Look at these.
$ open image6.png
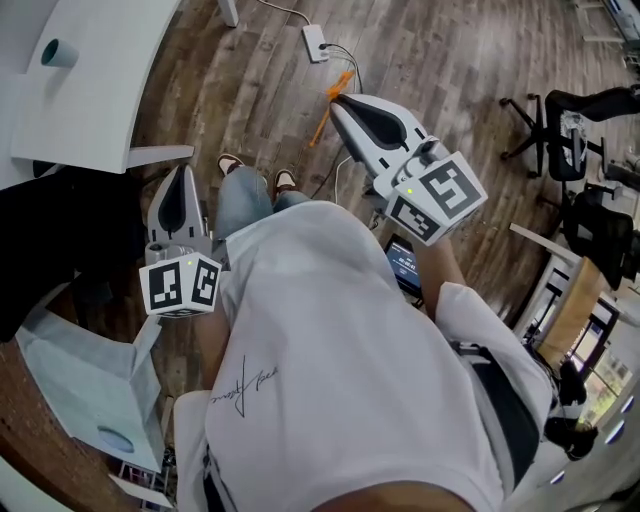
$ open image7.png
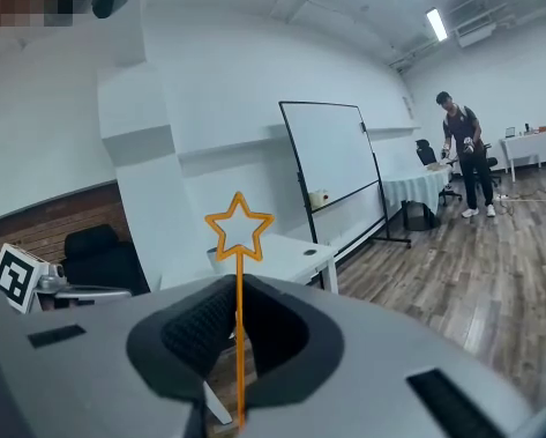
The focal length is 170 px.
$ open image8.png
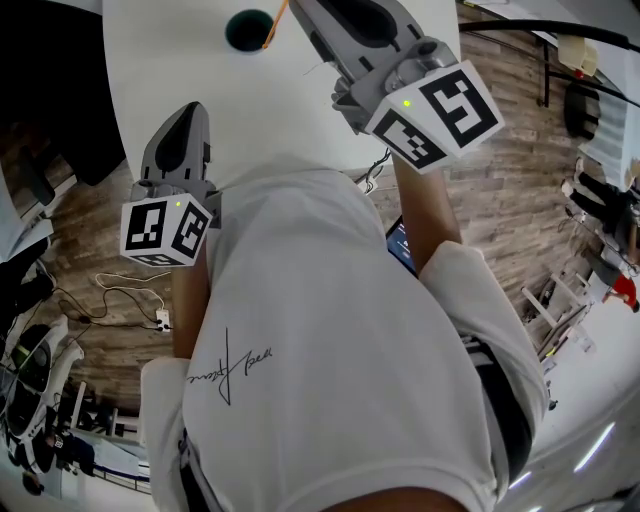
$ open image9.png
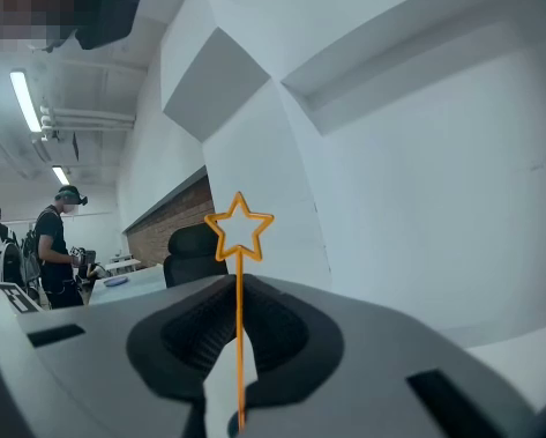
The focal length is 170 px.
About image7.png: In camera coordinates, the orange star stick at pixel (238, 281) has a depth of 0.4 feet.
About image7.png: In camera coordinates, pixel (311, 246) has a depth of 3.0 feet.
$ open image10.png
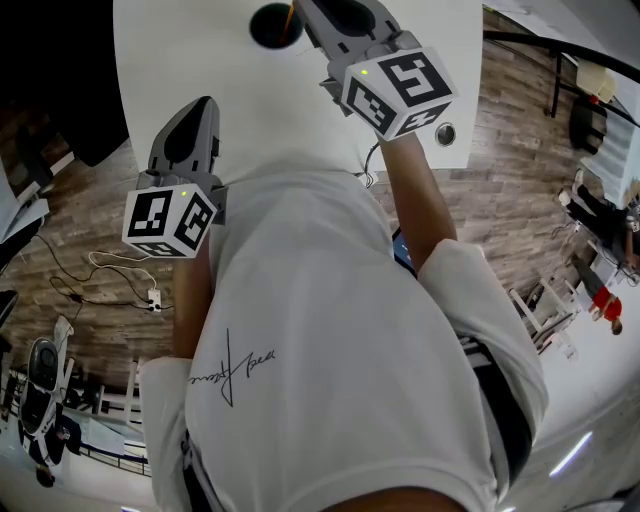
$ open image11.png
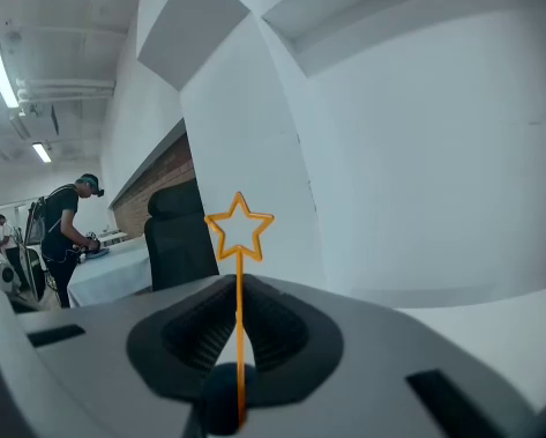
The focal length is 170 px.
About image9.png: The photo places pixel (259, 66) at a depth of 1.2 feet.
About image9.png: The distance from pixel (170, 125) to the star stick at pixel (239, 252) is 4.0 feet.
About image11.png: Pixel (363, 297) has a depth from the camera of 1.7 feet.
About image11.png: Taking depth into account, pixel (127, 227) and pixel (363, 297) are 11.2 feet apart.
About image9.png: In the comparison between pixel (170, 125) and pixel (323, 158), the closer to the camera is pixel (323, 158).
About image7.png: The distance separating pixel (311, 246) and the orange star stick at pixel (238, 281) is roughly 2.8 feet.
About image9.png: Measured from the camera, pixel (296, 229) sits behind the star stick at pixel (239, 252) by 1.0 feet.
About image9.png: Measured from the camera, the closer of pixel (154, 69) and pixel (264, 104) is pixel (264, 104).
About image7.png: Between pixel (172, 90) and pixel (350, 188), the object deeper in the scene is pixel (350, 188).
